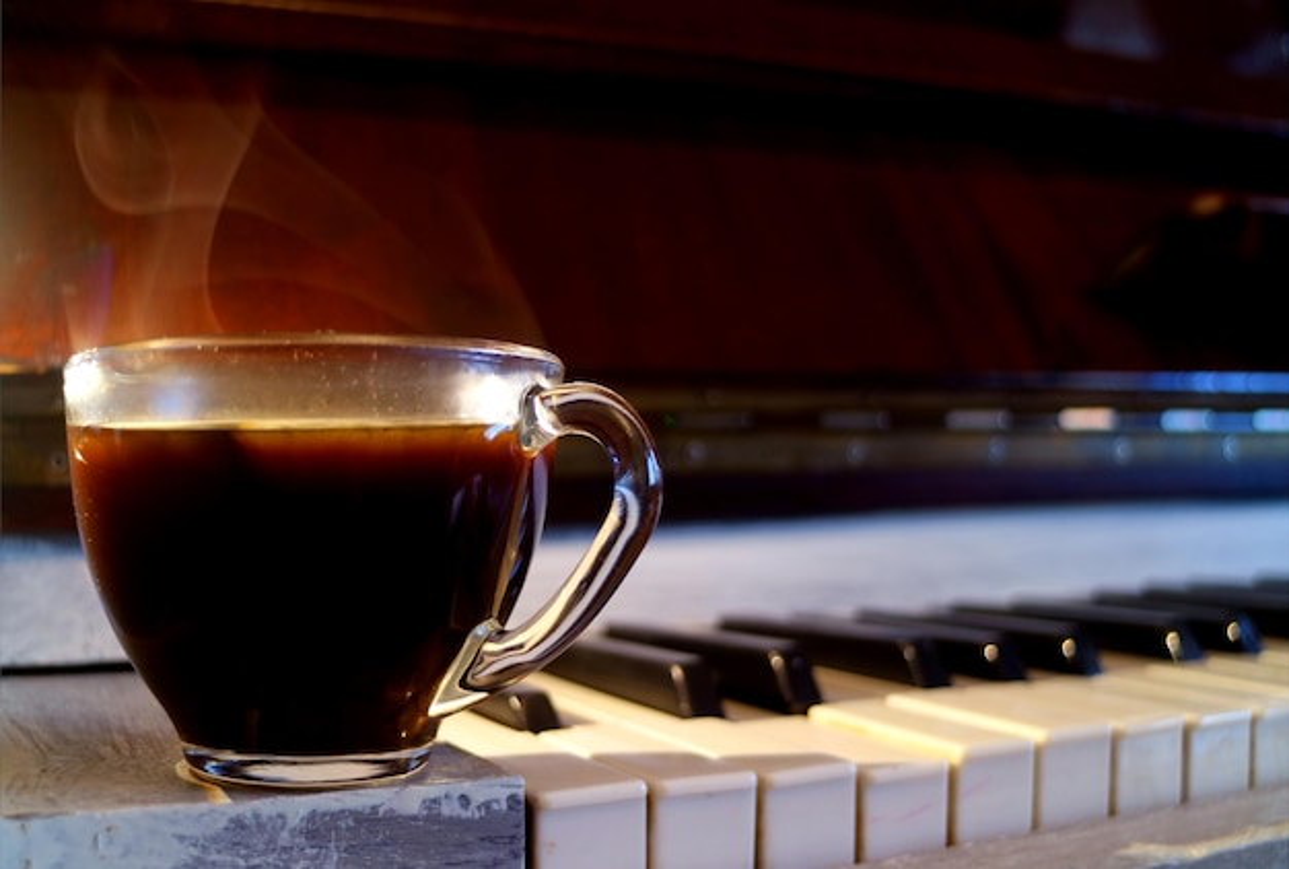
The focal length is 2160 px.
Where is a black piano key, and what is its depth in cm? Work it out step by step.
Pixel: (1110, 627)
Opposite edges: (952, 606), (1203, 649)
Size in pixels = sqrt((1203 - 952)^2 + (649 - 606)^2) = 255 px
True size: about 7.5 cm
Depth = focal length * true size / size in pixels = 2160 * 7.5 / 255 = 63.5 cm
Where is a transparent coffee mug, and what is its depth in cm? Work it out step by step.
Pixel: (336, 536)
Opposite edges: (85, 548), (657, 515)
Size in pixels = sqrt((657 - 85)^2 + (548 - 515)^2) = 573 px
True size: about 11.2 cm
Depth = focal length * true size / size in pixels = 2160 * 11.2 / 573 = 42.2 cm
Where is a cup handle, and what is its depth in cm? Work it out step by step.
Pixel: (594, 565)
Opposite edges: (462, 709), (626, 404)
Size in pixels = sqrt((626 - 462)^2 + (709 - 404)^2) = 346 px
True size: about 7.0 cm
Depth = focal length * true size / size in pixels = 2160 * 7.0 / 346 = 43.7 cm
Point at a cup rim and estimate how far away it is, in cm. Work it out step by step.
Pixel: (326, 340)
Opposite edges: (75, 353), (561, 361)
Size in pixels = sqrt((561 - 75)^2 + (361 - 353)^2) = 486 px
True size: about 9.5 cm
Depth = focal length * true size / size in pixels = 2160 * 9.5 / 486 = 42.2 cm
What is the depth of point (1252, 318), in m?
0.780
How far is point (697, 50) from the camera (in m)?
0.658
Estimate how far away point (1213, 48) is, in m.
0.844
